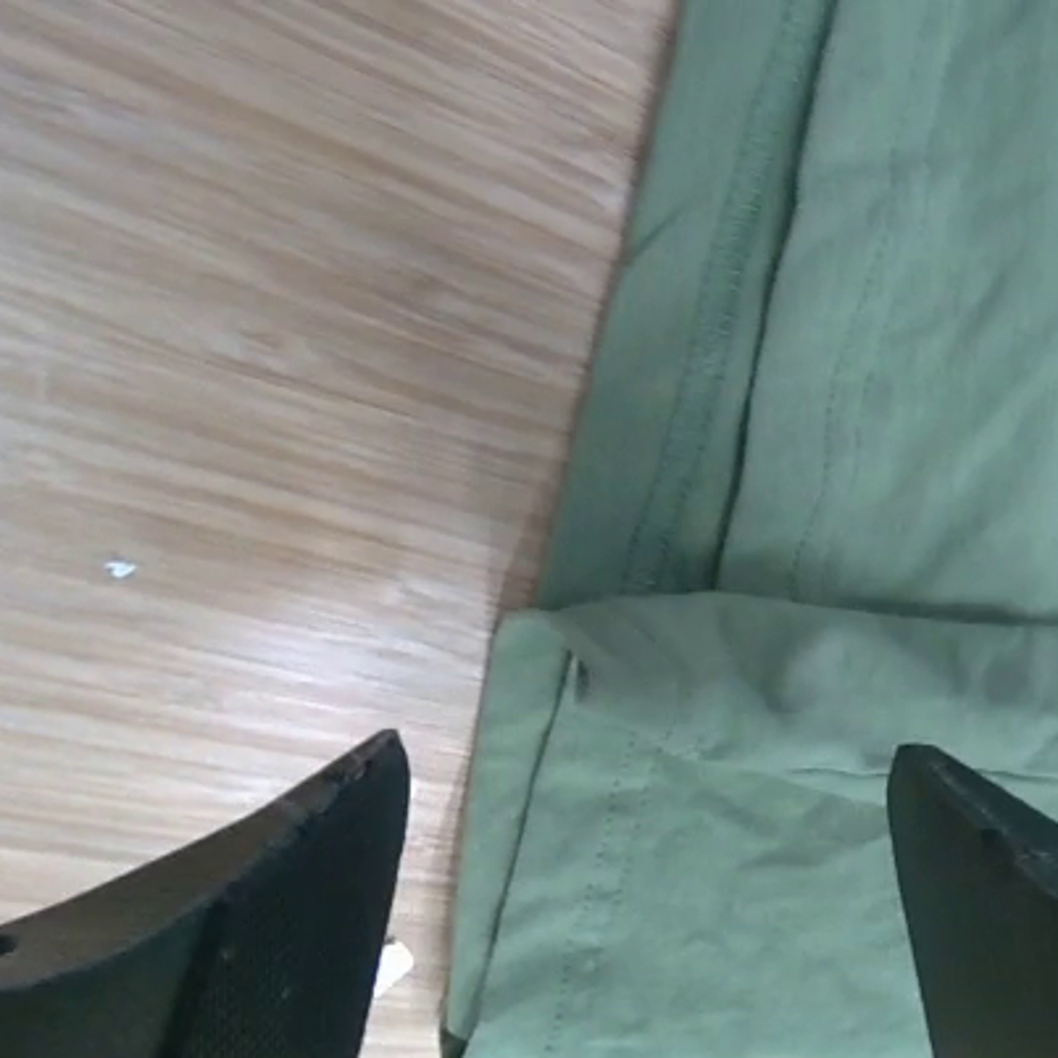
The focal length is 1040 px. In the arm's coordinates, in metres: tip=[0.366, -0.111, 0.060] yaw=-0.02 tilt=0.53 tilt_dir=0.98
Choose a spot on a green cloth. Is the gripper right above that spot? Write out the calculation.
Green cloth: at (1054, 406)
Where the gripper would land: (599, 663)
Offset right in the picture ≈ 0.093 m
Offset up in the picture ≈ 0.036 m
Picture right, in the arm's axes = (cos(yaw), sin(yaw)) = (cos(-0.02), sin(-0.02)) = (1.000, -0.020)
Picture up, in the arm's axes = (-sin(yaw), cos(yaw)) = (0.020, 1.000)
Move = offset right × picture right + offset up × picture up = 0.093 × (1.000, -0.020) + 0.036 × (0.020, 1.000) = (0.094, 0.034) m
New position = tip + move = (0.366, -0.111) + (0.094, 0.034) = (0.460, -0.077) m
Length of the move = √(0.094² + 0.034²) = 0.100 m
Lined up (within 0.02 m)? 0.100 ≥ 0.02, so no
